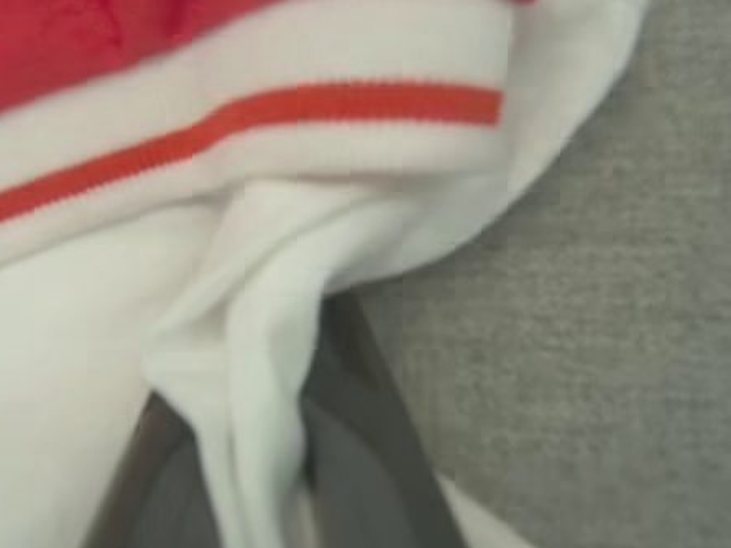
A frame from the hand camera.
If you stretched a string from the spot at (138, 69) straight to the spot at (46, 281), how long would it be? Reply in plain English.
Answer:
I'd say 1 in.
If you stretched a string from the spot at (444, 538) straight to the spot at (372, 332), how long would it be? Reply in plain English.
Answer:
I'd say 1 in.
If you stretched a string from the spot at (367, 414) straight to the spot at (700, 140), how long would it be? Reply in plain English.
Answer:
I'd say 2 in.
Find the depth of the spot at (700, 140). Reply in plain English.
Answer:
Close to 4 in.
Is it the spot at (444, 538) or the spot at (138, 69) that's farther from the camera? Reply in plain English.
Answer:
The spot at (138, 69), by depth.
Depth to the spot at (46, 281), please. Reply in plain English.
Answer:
Estimated at 4 in.
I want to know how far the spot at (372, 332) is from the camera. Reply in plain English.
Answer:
It's 3 in away.
